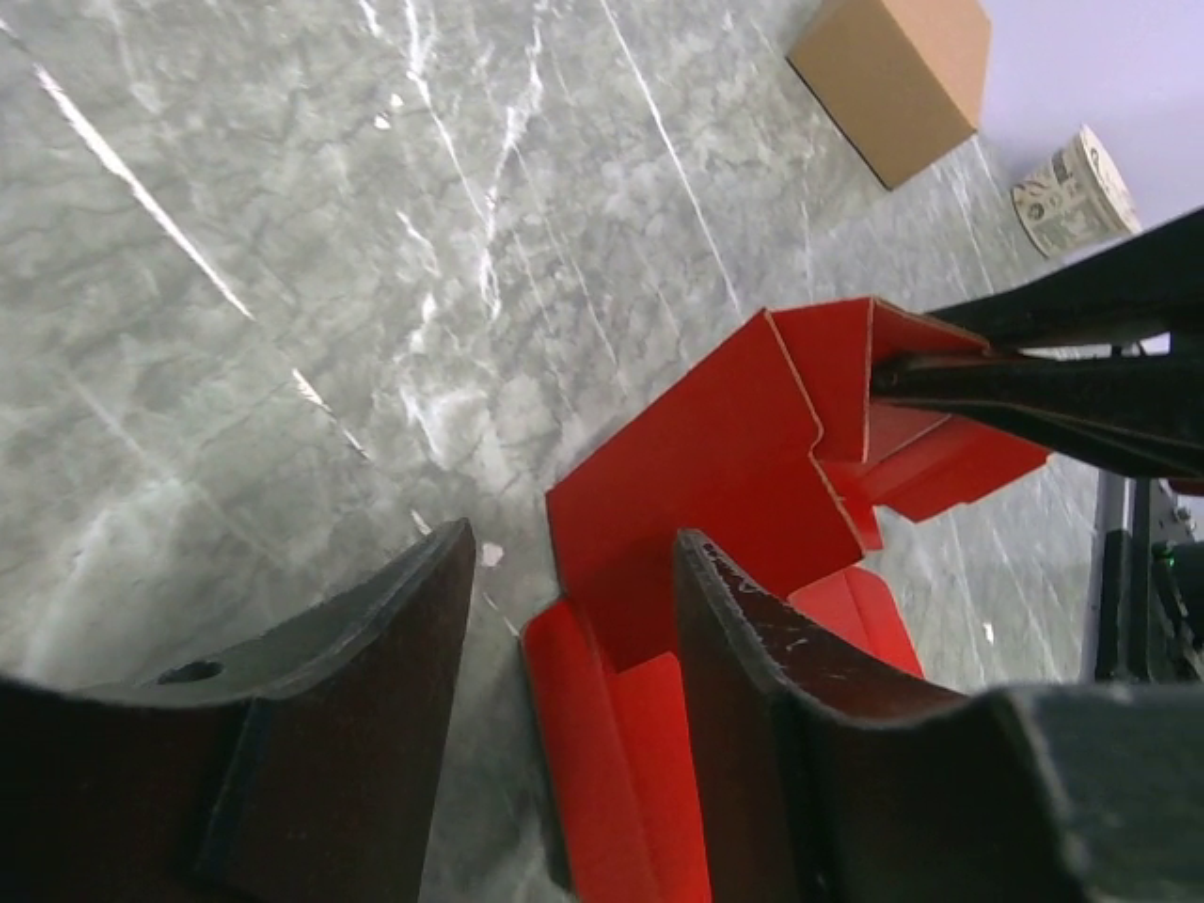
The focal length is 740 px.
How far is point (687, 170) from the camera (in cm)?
28.7
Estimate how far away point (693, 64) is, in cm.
31.8
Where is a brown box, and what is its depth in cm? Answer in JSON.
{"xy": [892, 66], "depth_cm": 36.2}
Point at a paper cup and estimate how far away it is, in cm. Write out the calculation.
Location: (1073, 205)
Edge pixels: (1022, 223), (1118, 175)
Span in pixels = √((1118 − 1022)² + (223 − 175)²) = 107 px
Physical span ≈ 7.6 cm
Depth = focal length × physical span ÷ span in pixels = 740 × 7.6 ÷ 107 = 52.6 cm
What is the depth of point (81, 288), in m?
0.14
